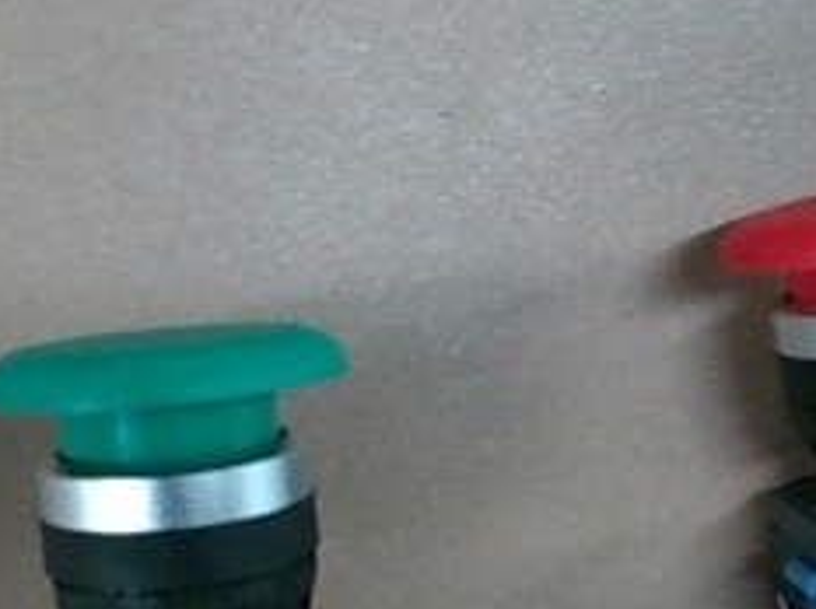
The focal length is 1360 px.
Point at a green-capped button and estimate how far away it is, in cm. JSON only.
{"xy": [169, 400], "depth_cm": 13.3}
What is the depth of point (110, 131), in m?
0.18
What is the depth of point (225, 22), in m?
0.18
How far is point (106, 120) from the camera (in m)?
0.18
